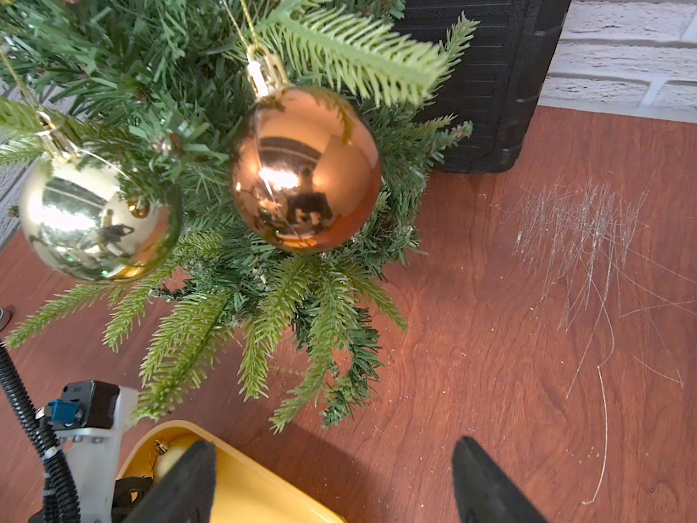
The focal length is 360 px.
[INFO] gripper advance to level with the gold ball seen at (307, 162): 0.039 m.
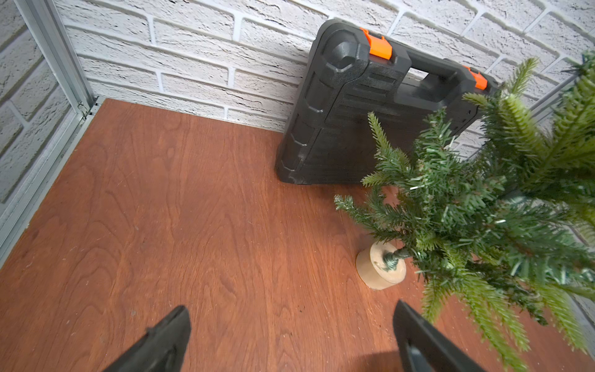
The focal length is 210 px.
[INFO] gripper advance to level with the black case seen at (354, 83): 0.252 m.
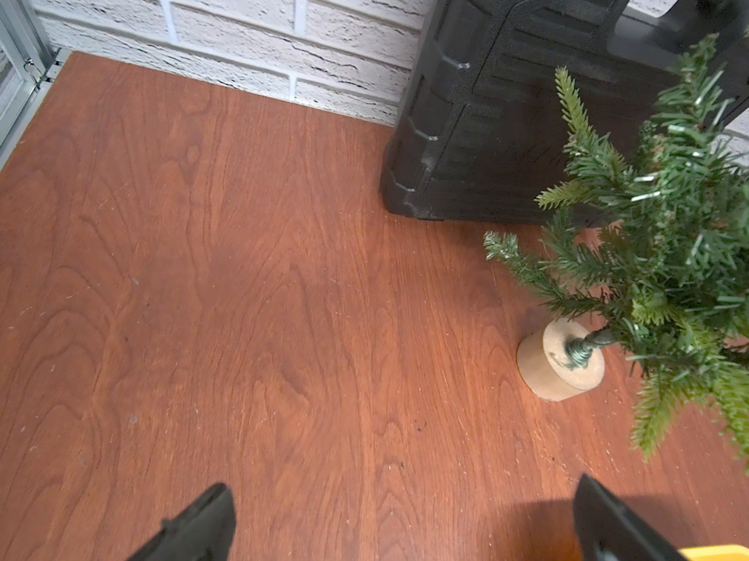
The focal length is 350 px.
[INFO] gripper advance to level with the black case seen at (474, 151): 0.307 m.
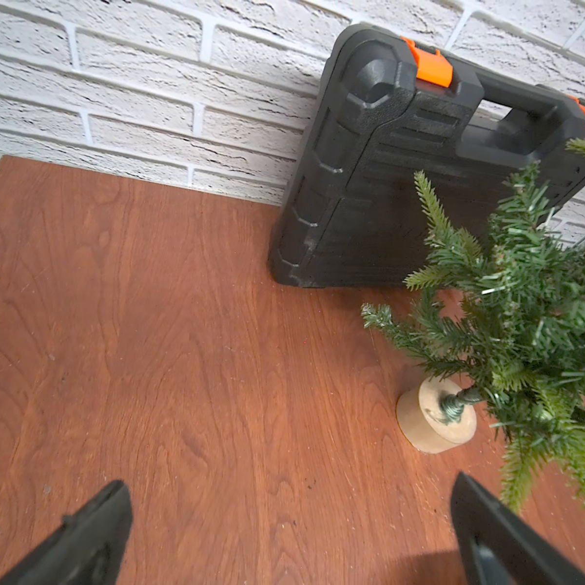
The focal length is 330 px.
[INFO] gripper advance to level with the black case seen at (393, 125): 0.251 m.
